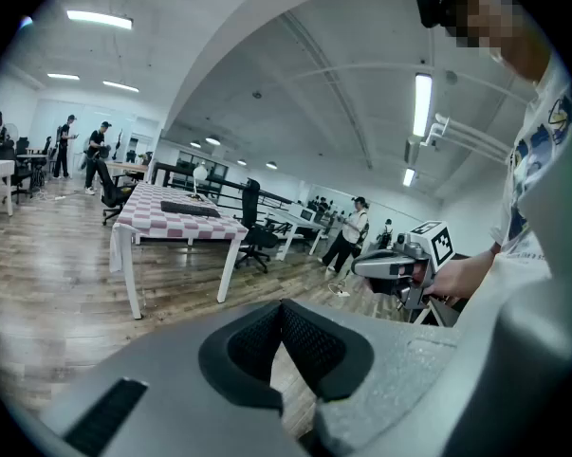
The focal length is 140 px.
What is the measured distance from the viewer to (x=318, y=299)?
6.031ft

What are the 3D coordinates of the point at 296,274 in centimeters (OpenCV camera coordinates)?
(17.0, 74.8, 227.1)

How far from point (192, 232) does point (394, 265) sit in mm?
897

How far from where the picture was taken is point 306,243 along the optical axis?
3.818m

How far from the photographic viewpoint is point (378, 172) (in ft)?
13.893

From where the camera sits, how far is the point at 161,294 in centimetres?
97.9

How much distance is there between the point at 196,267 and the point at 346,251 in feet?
8.511

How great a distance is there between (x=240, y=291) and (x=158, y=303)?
32.25 inches

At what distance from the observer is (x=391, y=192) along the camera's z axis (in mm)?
4038

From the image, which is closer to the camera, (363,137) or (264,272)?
(264,272)

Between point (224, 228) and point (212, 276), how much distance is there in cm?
95.8

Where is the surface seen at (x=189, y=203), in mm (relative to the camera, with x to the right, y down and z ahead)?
(-866, -223, 1131)

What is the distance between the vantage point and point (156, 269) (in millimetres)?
1189

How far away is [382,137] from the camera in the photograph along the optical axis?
2.596m

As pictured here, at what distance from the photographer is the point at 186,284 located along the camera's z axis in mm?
1229

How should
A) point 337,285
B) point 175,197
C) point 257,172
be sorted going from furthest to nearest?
point 257,172
point 337,285
point 175,197

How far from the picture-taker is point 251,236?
1.884 m

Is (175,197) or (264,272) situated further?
(264,272)

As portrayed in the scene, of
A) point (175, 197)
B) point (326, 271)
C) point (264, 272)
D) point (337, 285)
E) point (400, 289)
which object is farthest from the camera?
point (326, 271)

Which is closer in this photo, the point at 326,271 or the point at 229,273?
the point at 229,273

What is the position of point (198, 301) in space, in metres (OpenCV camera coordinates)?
(-0.797, 0.681, 1.118)

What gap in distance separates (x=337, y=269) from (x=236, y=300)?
2.220 meters

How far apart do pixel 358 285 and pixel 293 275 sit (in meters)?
1.431
